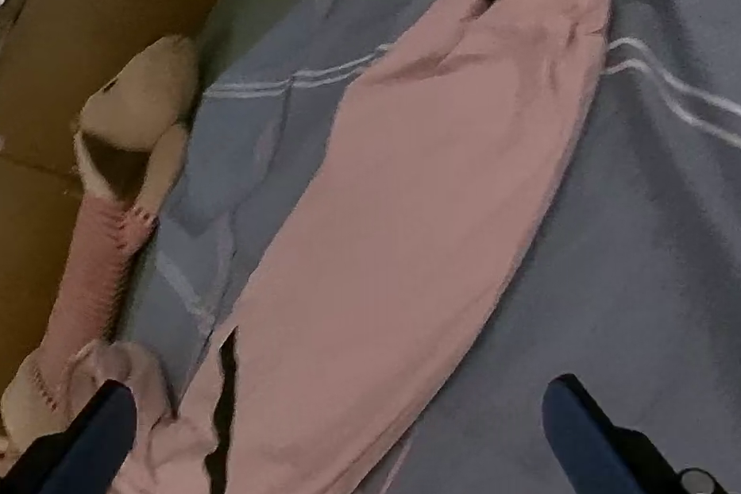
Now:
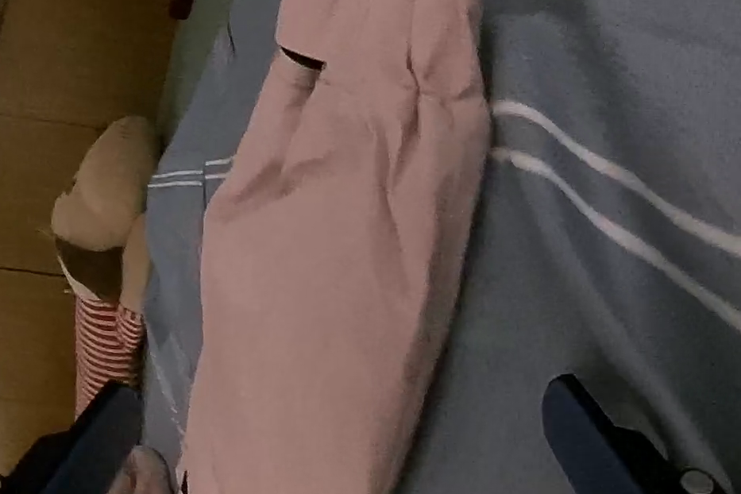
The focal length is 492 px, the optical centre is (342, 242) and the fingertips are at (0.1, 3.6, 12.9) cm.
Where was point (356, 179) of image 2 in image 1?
[512, 68]
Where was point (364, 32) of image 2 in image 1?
out of view
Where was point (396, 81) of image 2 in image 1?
[562, 14]
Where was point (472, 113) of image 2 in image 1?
[600, 43]
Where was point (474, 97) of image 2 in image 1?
[602, 35]
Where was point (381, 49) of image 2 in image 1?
out of view
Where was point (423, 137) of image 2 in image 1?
[575, 46]
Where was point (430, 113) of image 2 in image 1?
[580, 35]
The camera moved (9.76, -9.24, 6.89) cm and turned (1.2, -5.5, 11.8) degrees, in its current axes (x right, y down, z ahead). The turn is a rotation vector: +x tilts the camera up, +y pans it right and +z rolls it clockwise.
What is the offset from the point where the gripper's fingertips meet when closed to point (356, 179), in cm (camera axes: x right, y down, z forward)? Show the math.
In image 1: (512, 68)
Lens distortion: too large to triangulate
Depth ~ 17.0 cm
Right of the camera = (x - centre x) * depth / focal length = (356 - 342) * 17.0 / 492 = 0.5 cm
Down from the camera = (y - centre y) * depth / focal length = (179 - 242) * 17.0 / 492 = -2.2 cm
Offset = (right, down, depth) - fingertips = (0.5, -2.2, 17.0) - (0.1, 3.6, 12.9) = (0.4, -5.8, 4.1) cm
Between the fingers? no
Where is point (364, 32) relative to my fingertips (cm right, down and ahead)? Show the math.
In image 1: out of view, so can't triangulate
Depth ~ 16.3 cm
Right of the camera ~ 0.8 cm
Down from the camera ~ -7.4 cm
Offset = (right, down, depth) - fingertips = (0.8, -7.4, 16.3) - (0.1, 3.6, 12.9) = (0.7, -11.0, 3.4) cm
Between the fingers? no
